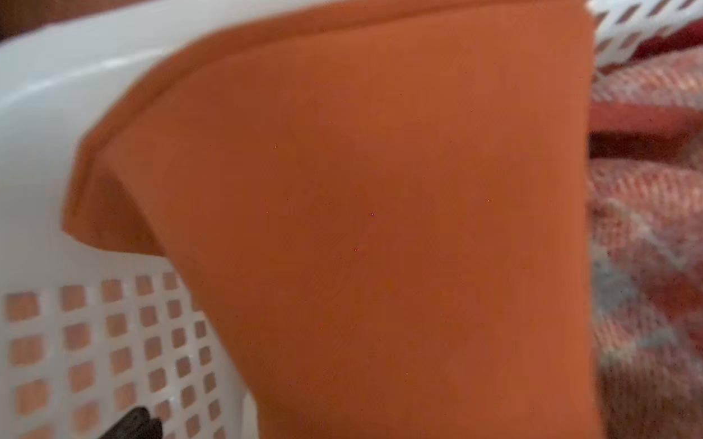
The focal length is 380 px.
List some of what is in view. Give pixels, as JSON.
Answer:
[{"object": "plain rust-orange cloth skirt", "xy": [366, 235]}]

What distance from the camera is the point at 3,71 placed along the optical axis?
0.283ft

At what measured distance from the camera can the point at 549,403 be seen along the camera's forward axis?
0.234 ft

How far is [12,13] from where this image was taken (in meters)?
0.19

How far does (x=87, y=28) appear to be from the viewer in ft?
0.29

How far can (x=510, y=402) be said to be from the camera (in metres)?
0.07

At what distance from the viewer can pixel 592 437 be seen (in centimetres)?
7.3

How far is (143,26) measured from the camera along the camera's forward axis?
8.7 centimetres
